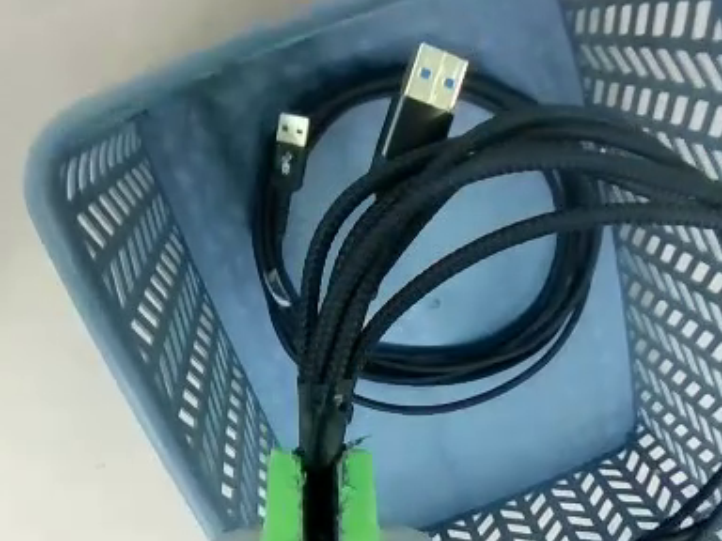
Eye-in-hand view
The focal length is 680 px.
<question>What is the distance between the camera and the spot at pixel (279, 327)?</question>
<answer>318 mm</answer>
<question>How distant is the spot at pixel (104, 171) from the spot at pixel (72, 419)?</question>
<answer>170 mm</answer>
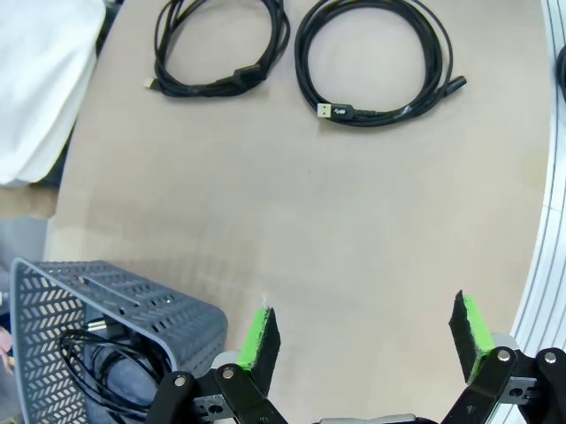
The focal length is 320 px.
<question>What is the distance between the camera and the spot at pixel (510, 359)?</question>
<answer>75 mm</answer>
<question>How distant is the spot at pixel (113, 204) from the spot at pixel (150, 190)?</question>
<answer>61 mm</answer>
